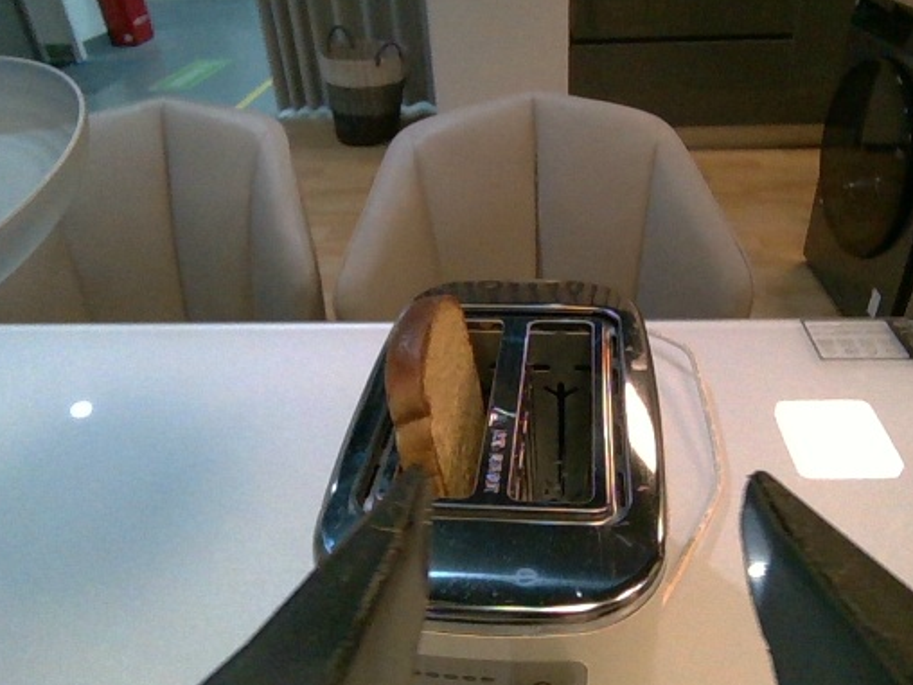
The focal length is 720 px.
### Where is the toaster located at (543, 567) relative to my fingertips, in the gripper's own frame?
left 1 millimetre; down 147 millimetres; forward 118 millimetres

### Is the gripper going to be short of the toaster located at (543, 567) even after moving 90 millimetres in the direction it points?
yes

